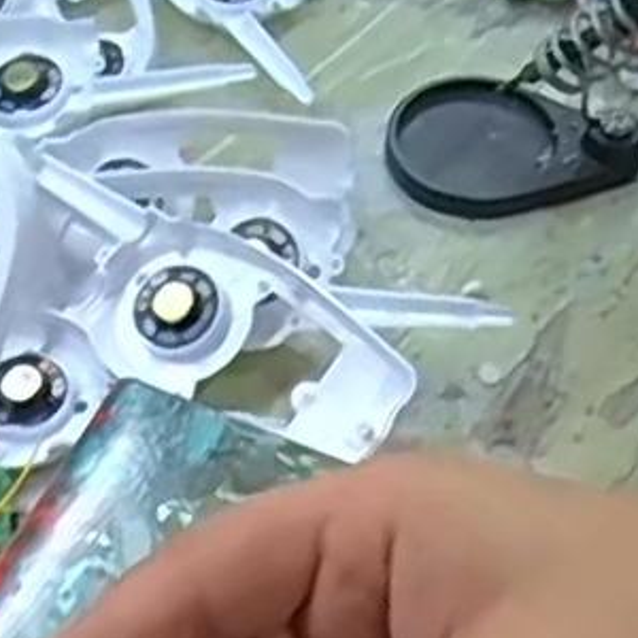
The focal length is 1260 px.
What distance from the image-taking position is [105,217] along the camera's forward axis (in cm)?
42.2

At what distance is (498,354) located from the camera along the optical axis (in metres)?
0.43

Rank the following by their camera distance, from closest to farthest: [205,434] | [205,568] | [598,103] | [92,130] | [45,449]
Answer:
[205,568] < [205,434] < [45,449] < [92,130] < [598,103]

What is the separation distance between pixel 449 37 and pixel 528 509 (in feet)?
1.14

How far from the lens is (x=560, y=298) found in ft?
1.45

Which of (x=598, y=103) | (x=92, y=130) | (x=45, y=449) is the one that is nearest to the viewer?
(x=45, y=449)

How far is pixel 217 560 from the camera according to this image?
0.668 feet

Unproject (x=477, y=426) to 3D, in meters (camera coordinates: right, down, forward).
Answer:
(0.051, 0.035, 0.411)

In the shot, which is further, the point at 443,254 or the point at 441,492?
the point at 443,254

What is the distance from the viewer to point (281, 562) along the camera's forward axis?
20.6cm

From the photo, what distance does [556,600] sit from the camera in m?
0.20

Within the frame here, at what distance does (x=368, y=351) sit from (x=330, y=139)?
87 millimetres

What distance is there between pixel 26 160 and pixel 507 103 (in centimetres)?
18.7

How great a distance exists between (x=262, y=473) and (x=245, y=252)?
0.13 meters

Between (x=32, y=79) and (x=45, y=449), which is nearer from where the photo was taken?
(x=45, y=449)

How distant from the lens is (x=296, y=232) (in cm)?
41.4

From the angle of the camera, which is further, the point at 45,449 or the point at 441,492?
the point at 45,449

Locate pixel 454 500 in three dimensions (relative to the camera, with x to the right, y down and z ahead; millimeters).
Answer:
(22, 30, 211)

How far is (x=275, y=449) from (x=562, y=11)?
0.31 meters

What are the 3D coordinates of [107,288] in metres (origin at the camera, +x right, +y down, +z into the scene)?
(-0.069, -0.010, 0.413)

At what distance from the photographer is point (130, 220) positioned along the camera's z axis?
418mm

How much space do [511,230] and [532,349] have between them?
5.5 centimetres

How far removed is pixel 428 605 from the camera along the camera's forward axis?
20.5 cm
